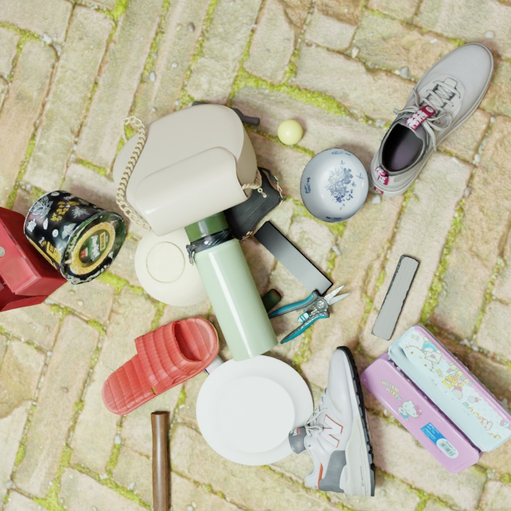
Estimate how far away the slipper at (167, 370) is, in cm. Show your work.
Opposite edges: (102, 393), (216, 329)
True span across the line of sight ~ 21.4 cm
Span in pixels = sqrt((216 - 102)**2 + (393 - 329)**2) = 131 px
Focal length ~ 650 px
Distance from the camera = focal length * true span / span in pixels = 650 * 21.4 / 131 = 106.2 cm
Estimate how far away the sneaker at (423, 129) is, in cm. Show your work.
Opposite edges: (490, 50), (372, 187)
True span across the line of sight ~ 26.4 cm
Span in pixels = sqrt((490 - 372)**2 + (187 - 50)**2) = 181 px
Distance from the camera = focal length * true span / span in pixels = 650 * 26.4 / 181 = 94.8 cm
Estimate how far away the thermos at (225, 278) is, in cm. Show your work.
Opposite edges: (201, 219), (257, 356)
True span across the line of sight ~ 22.8 cm
Span in pixels = sqrt((257 - 201)**2 + (356 - 219)**2) = 148 px
Distance from the camera = focal length * true span / span in pixels = 650 * 22.8 / 148 = 100.1 cm
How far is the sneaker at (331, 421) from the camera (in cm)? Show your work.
Opposite edges: (337, 347), (363, 495)
True span across the line of sight ~ 23.4 cm
Span in pixels = sqrt((363 - 337)**2 + (495 - 347)**2) = 150 px
Distance from the camera = focal length * true span / span in pixels = 650 * 23.4 / 150 = 101.4 cm
